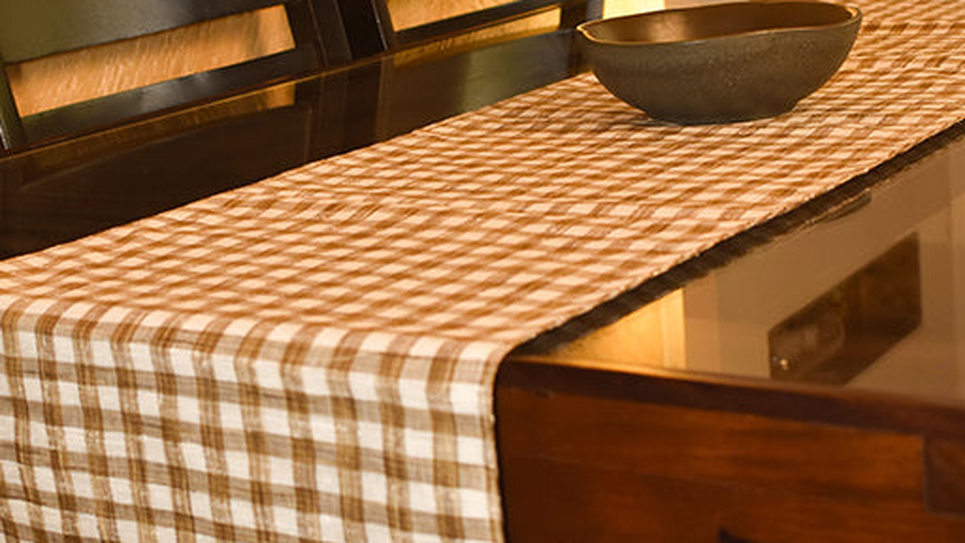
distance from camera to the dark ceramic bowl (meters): 2.01
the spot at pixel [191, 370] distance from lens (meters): 1.68
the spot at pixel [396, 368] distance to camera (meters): 1.61
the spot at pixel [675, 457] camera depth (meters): 1.57
